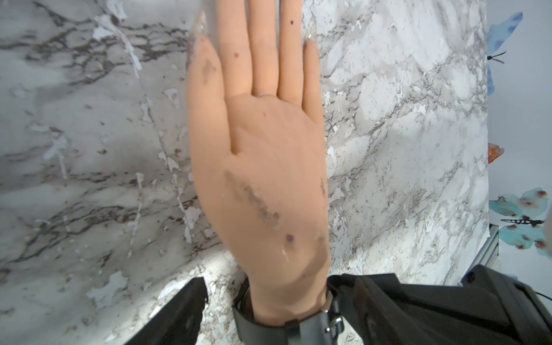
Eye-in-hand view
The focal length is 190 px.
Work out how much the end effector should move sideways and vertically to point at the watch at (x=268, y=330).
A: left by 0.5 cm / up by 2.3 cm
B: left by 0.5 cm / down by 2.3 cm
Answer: B
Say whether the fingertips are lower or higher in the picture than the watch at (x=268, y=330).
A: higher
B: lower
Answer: A
